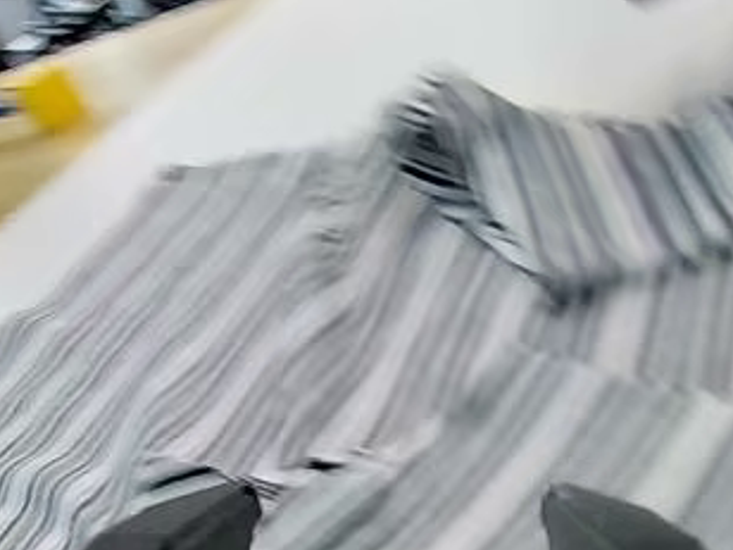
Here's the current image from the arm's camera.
<question>How far into the scene is the spot at pixel (434, 420), counting from the camera?
(A) 21.0 cm
(B) 13.7 cm</question>
<answer>A</answer>
<question>what is distance of the spot at pixel (124, 267) to the camera
(A) 19.9 cm
(B) 37.8 cm</question>
<answer>B</answer>
<question>Compute the depth of the spot at pixel (674, 201) in camera coordinates.
(A) 11.6 cm
(B) 23.8 cm</question>
<answer>B</answer>
<question>Please tell me the depth of the spot at pixel (53, 344) as seen from the camera.
(A) 9.7 cm
(B) 63.4 cm
(C) 18.1 cm
(D) 33.9 cm</question>
<answer>D</answer>
<question>which one closer to camera, the spot at pixel (719, 296) or the spot at pixel (631, 513)?
(A) the spot at pixel (719, 296)
(B) the spot at pixel (631, 513)</question>
<answer>B</answer>
